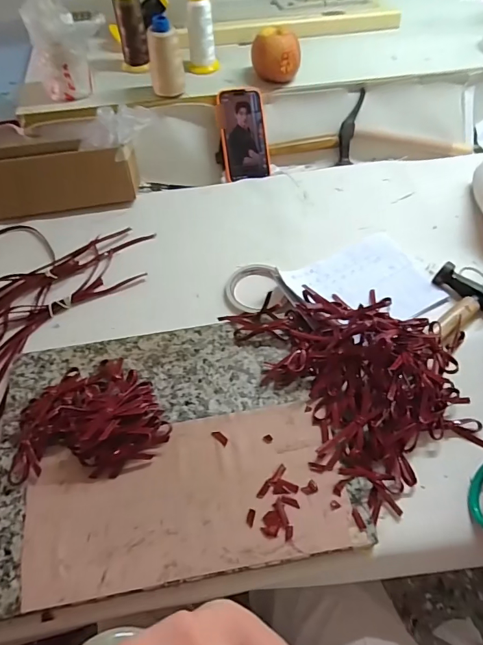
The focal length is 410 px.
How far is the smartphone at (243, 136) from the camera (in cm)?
73.9
